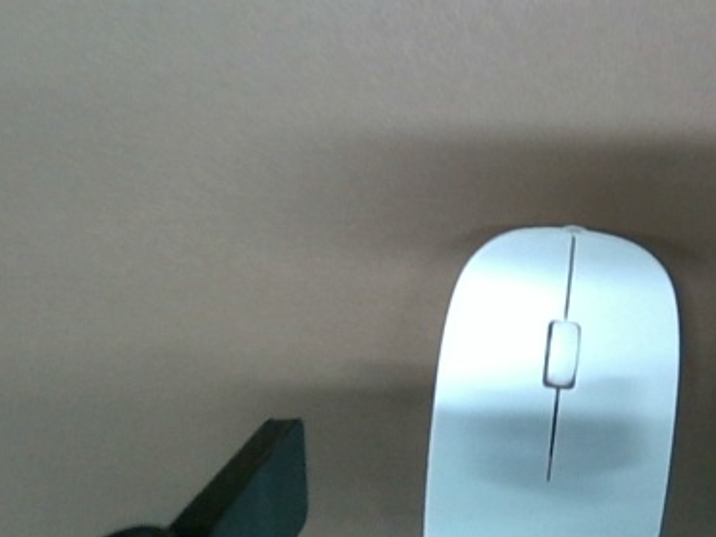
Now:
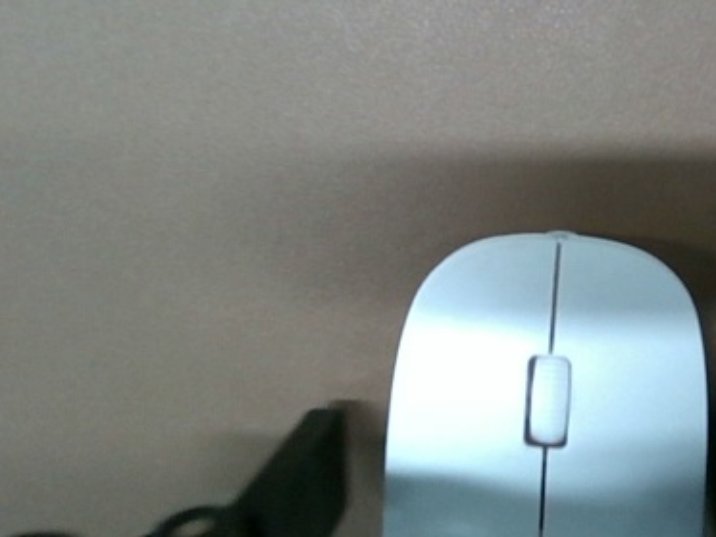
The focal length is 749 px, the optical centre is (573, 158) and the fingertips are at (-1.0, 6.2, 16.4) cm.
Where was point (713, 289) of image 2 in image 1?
[686, 278]
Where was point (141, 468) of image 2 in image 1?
[184, 398]
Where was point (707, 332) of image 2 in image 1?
[682, 314]
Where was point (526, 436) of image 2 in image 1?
[544, 380]
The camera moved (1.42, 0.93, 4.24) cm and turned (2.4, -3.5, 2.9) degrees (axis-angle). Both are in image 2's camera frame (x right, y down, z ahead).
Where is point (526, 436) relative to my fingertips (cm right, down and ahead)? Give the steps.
In image 1: (544, 380)
Lens distortion: small
Without the rotation = (544, 380) rotated by (-2.4, 3.5, -2.9) degrees = (602, 415)
Shift in x = 602 - 526 = 76 px
Pixels from centre = 602 - 573 = 29 px
Depth = (focal length * move right - pixels from centre * move ahead) / shift = (749 * 1.42 - 29 * 4.24) / 76 = (1063.58 - 122.96) / 76 = 940.62 / 76 = 12.4 cm
Right of the camera = (x - centre x) * depth / focal length = (526 - 573) * 12.4 / 749 = -0.8 cm
Down from the camera = (y - centre y) * depth / focal length = (436 - 158) * 12.4 / 749 = 4.6 cm
Offset = (right, down, depth) - fingertips = (-0.8, 4.6, 12.4) - (-1.0, 6.2, 16.4) = (0.2, -1.6, -4.0) cm
Between the fingers? no
